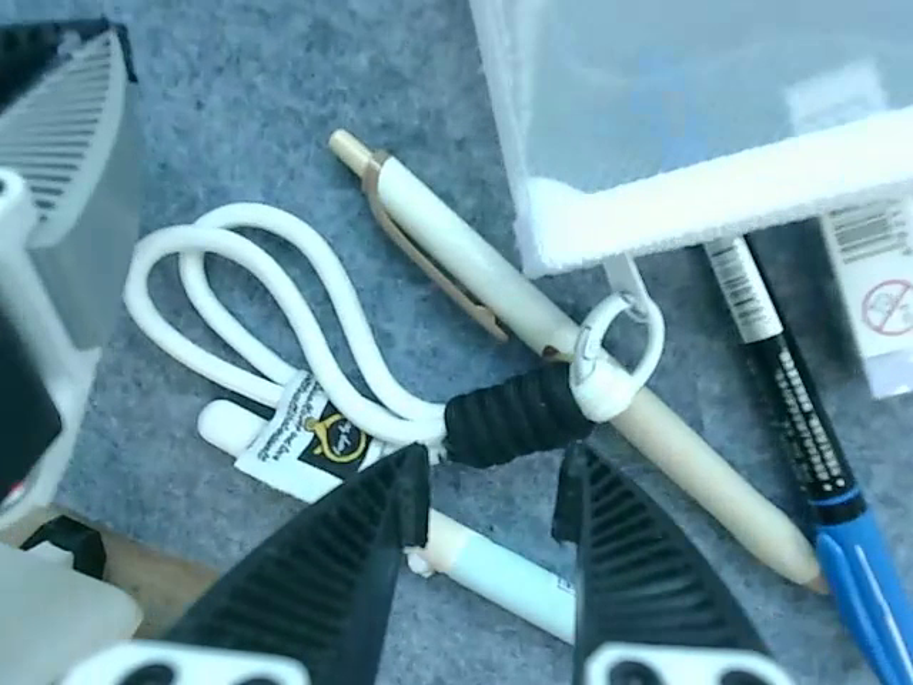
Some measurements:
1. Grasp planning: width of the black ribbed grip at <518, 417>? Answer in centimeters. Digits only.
1.7
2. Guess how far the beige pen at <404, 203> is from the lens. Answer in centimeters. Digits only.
14.8
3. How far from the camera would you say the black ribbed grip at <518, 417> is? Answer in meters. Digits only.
0.143
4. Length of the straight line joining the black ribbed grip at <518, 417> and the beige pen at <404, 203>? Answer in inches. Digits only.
2.2
